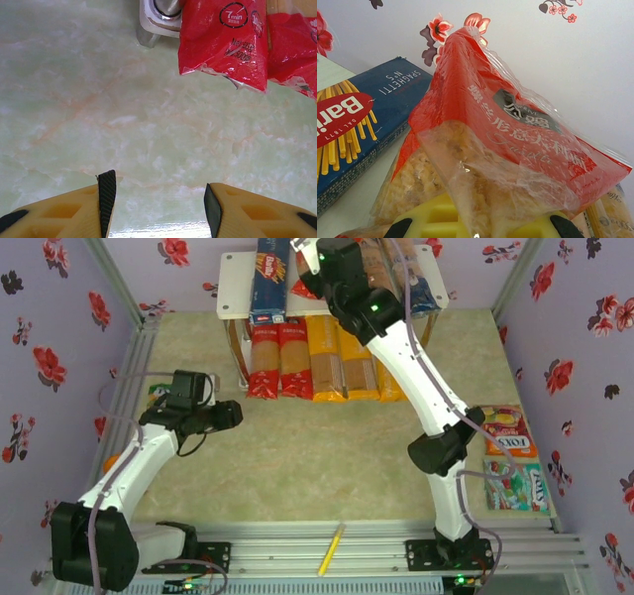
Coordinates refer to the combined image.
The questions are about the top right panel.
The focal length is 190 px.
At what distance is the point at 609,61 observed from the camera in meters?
0.302

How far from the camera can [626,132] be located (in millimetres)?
350

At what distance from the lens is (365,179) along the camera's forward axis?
0.156 m

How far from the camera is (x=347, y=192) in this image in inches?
5.66

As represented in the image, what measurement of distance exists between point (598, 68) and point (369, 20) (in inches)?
16.90

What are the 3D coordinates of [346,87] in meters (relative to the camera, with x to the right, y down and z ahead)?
(-0.115, -0.028, 0.168)

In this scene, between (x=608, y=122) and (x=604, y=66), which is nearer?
(x=604, y=66)

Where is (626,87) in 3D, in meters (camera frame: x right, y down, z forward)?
(0.245, -0.052, 0.313)

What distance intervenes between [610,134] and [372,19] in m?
0.508

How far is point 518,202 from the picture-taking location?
71 mm

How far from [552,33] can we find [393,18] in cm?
29.0

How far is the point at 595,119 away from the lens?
0.353 m

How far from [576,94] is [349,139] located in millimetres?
342

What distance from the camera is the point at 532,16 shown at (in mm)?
301

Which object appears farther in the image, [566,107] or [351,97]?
[566,107]

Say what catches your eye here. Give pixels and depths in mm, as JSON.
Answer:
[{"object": "flowered wall", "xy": [564, 59], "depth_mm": 318}]

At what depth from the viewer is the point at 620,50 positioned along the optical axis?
0.953ft

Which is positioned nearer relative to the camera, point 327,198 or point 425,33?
point 327,198
